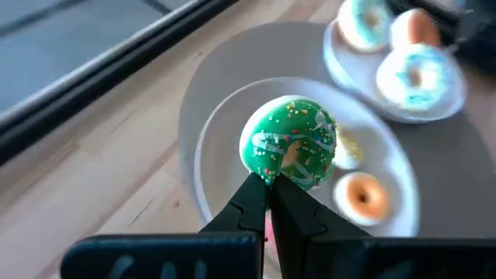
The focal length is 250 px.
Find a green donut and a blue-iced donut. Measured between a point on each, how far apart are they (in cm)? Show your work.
Green donut: at (290, 126), depth ≈ 10.0 cm
Blue-iced donut: at (366, 18), depth ≈ 34.1 cm
Difference in the image plane ≈ 21.8 cm
Depth difference = 34.1 − 10.0 = 24.1 cm
Total distance = √(difference in the image plane² + depth difference²) = √(21.8² + 24.1²) = 32.5 cm
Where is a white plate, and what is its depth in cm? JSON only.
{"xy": [349, 64], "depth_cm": 33.2}
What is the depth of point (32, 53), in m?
1.238
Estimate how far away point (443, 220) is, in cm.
25.8
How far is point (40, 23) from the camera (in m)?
1.349
